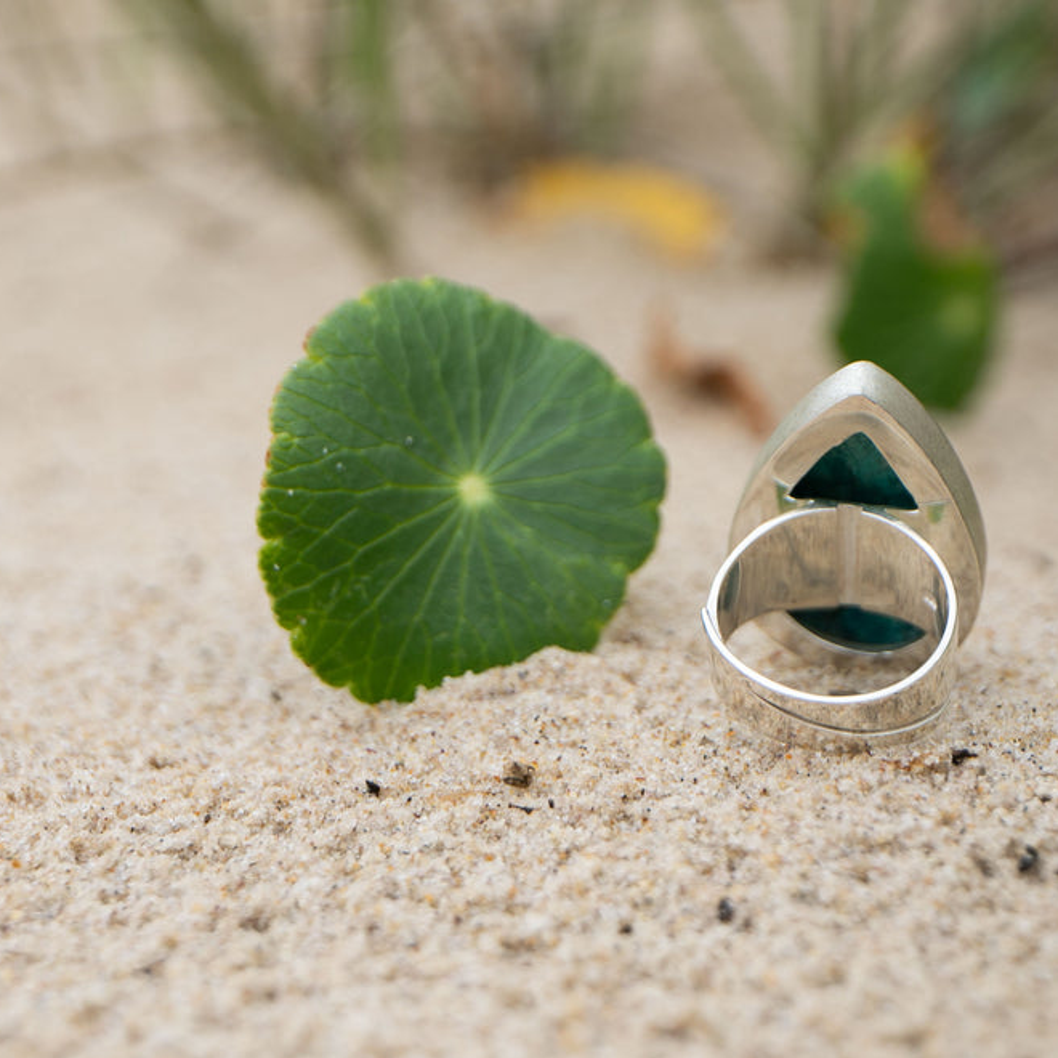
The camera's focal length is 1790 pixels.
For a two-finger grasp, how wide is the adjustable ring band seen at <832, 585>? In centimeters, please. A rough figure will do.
Approx. 2 cm
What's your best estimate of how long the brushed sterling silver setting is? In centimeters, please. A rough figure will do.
Approx. 3 cm
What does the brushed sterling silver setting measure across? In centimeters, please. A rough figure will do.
Approx. 2 cm
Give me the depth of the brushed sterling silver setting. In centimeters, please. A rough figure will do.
Approx. 16 cm
